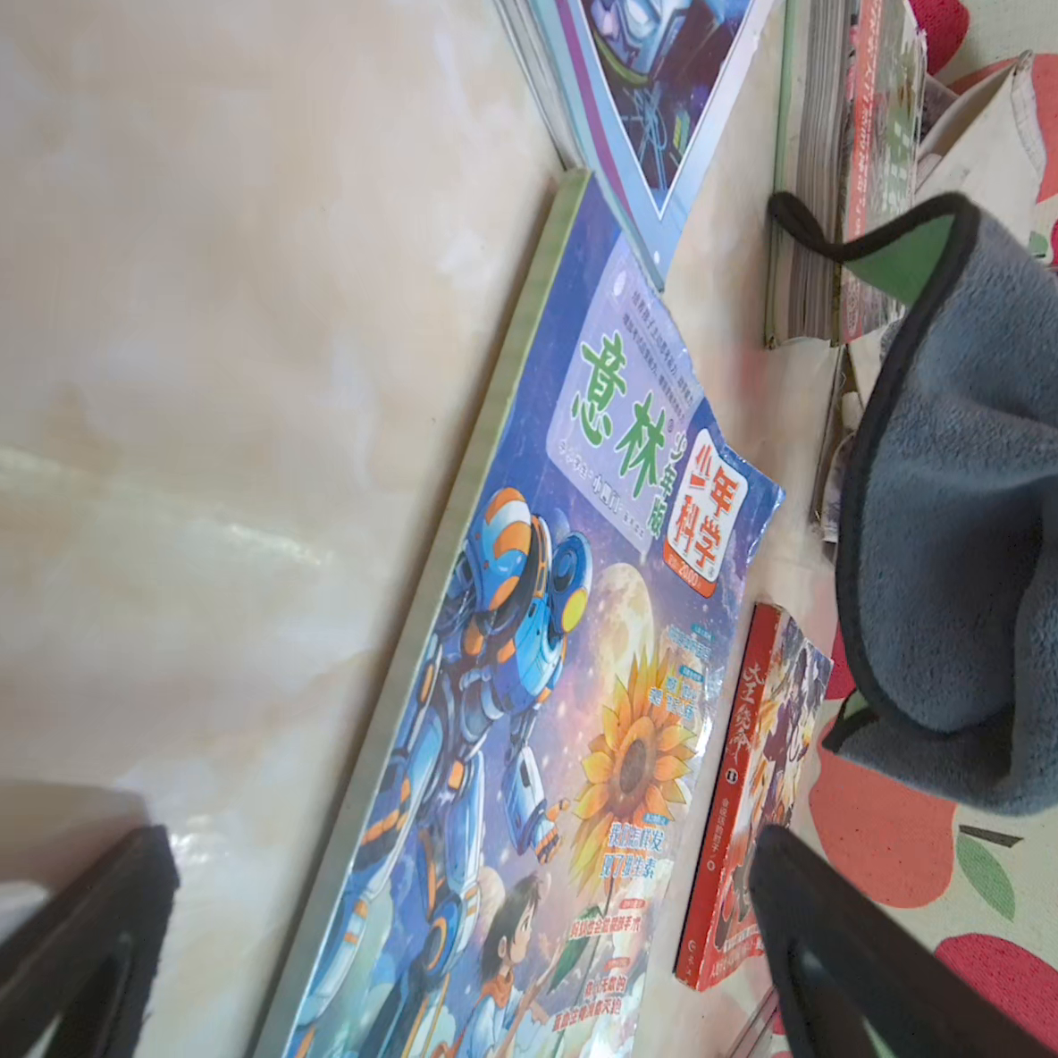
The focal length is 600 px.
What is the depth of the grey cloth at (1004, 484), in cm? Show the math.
Actual size ≈ 19.6 cm
Opposite edges: (977, 210), (1037, 809)
Size in pixels = √((1037 - 977)² + (809 - 210)²) = 602 px
Distance = focal length · actual size / size in pixels = 600 · 19.6 / 602 = 19.5 cm
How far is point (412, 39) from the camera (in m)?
0.116
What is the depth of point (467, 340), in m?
0.141
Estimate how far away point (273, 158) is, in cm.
9.8
